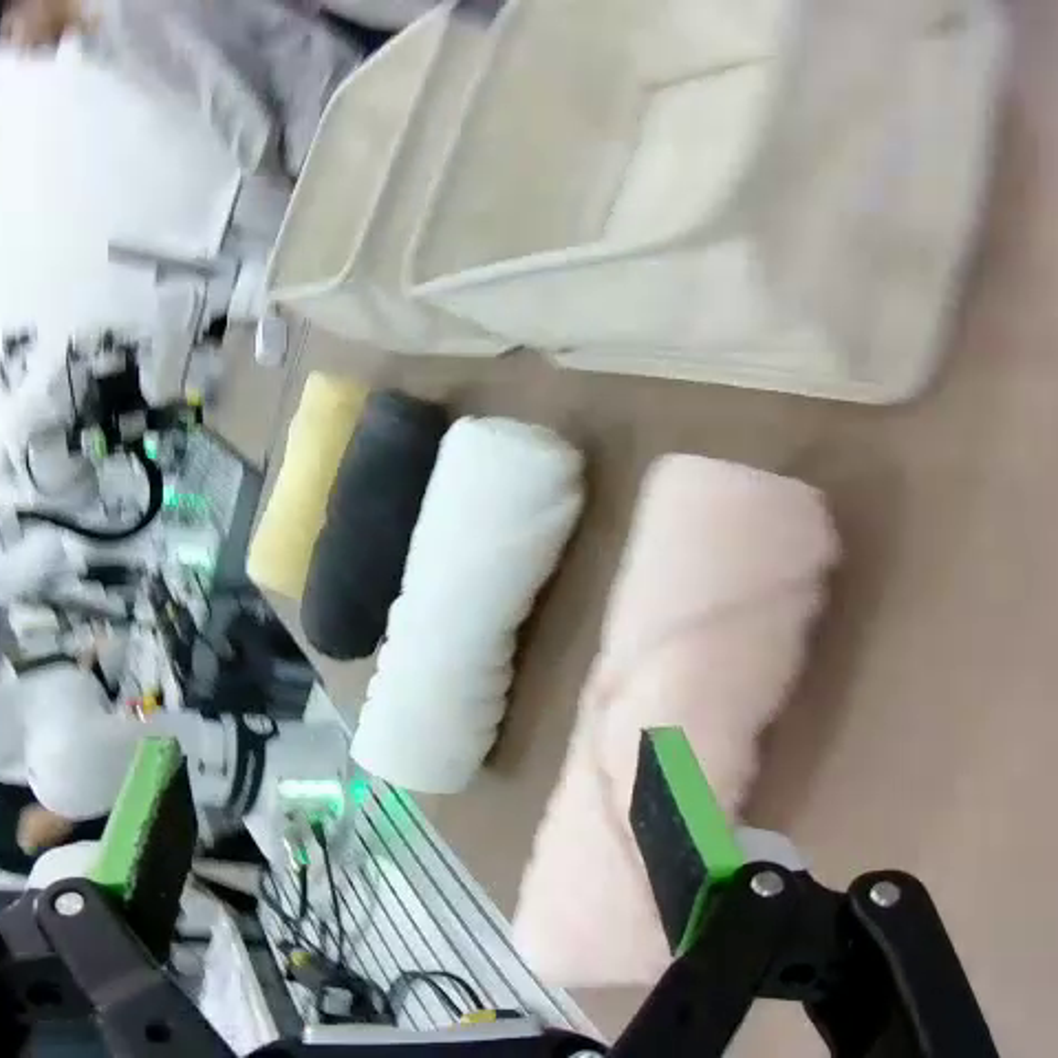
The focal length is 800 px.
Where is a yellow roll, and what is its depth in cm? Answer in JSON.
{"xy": [325, 419], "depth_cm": 72.8}
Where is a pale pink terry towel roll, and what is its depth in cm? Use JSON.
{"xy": [730, 545], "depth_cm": 26.8}
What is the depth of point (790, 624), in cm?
26.8
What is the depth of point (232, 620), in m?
2.11
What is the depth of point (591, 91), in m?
0.46
